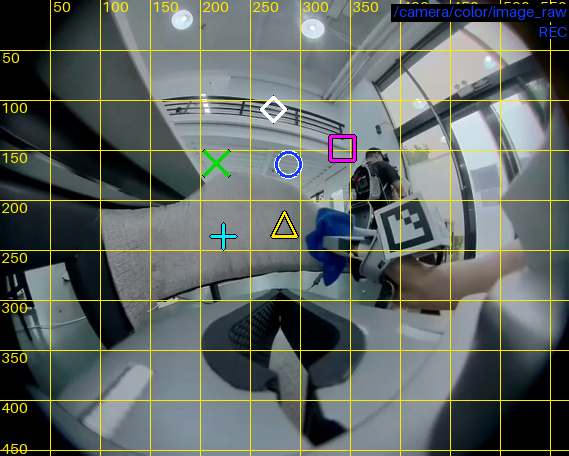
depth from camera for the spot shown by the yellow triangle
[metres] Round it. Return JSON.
{"estimate_m": 0.4}
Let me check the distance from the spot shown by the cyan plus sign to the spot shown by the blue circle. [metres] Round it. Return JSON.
{"estimate_m": 3.9}
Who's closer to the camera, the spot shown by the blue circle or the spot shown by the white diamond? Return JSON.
{"estimate": "spot shown by the white diamond"}
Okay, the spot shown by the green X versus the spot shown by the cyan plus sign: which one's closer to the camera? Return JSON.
{"estimate": "spot shown by the cyan plus sign"}
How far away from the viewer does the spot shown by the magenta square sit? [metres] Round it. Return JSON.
{"estimate_m": 2.7}
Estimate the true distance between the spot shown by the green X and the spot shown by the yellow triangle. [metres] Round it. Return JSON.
{"estimate_m": 4.2}
